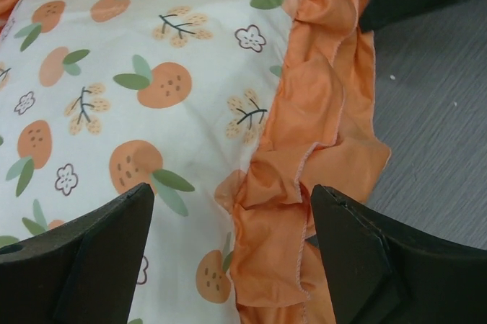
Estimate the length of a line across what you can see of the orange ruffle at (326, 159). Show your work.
Real size ≈ 9.0 cm
Edge pixels: (261, 138), (378, 176)
Apparent size = √((378 - 261)² + (176 - 138)²) = 123 px
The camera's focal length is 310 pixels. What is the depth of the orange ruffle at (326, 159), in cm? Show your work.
Depth = focal length · real size / apparent size = 310 · 9.0 / 123 = 22.7 cm
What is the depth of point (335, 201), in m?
0.119
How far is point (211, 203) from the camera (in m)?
0.206
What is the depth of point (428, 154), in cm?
29.5
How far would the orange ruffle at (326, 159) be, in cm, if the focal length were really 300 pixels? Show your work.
Depth = focal length · real size / apparent size = 300 · 9.0 / 123 = 22.0 cm
